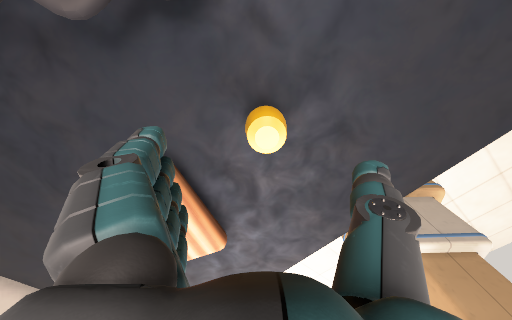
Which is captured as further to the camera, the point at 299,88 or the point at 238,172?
the point at 238,172

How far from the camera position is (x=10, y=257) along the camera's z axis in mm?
493

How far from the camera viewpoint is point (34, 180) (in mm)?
377

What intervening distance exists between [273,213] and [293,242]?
4.35 inches

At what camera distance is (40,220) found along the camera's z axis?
1.409 ft

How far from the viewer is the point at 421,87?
28.9cm

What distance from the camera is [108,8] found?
24.7 cm

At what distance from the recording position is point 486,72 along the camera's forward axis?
0.279 m

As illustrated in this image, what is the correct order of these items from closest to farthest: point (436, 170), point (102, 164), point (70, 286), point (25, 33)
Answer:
1. point (70, 286)
2. point (102, 164)
3. point (25, 33)
4. point (436, 170)

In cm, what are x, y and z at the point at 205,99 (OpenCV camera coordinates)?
(-8.3, -10.0, 30.0)

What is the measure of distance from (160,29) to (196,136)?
0.162 metres

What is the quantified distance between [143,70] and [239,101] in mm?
153

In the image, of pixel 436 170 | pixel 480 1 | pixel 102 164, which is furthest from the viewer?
pixel 436 170

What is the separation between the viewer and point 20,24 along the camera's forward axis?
10.07 inches

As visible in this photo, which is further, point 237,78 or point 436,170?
point 436,170

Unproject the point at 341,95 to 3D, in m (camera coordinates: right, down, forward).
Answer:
(0.139, -0.105, 0.296)

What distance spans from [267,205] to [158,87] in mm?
304

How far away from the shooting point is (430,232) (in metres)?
0.554

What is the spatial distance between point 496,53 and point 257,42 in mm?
351

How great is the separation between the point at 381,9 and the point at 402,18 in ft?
0.109

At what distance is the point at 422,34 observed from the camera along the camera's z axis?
0.845 ft

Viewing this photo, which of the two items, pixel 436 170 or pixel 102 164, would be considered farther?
pixel 436 170

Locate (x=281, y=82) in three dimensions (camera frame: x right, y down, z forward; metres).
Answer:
(0.040, -0.122, 0.288)
